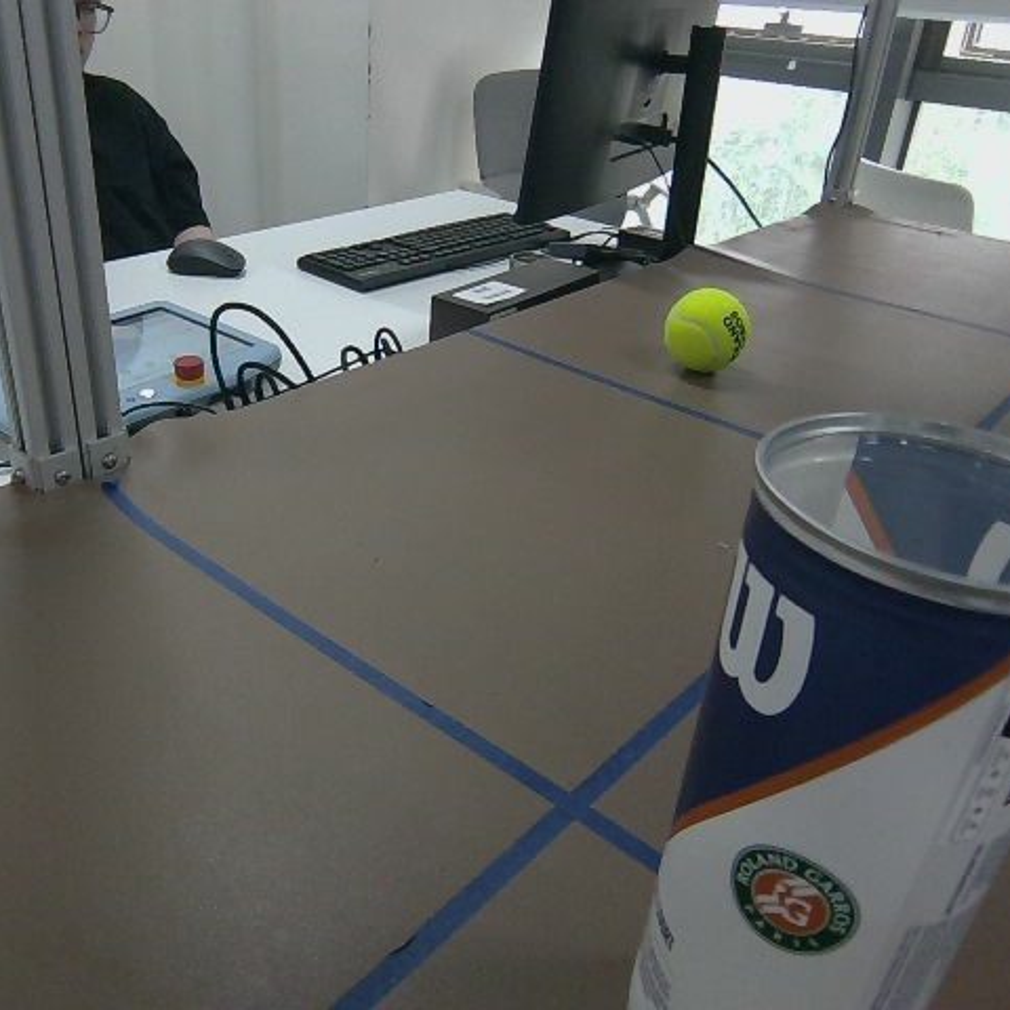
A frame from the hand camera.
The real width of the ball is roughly 6.6cm.
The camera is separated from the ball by 78.5cm.
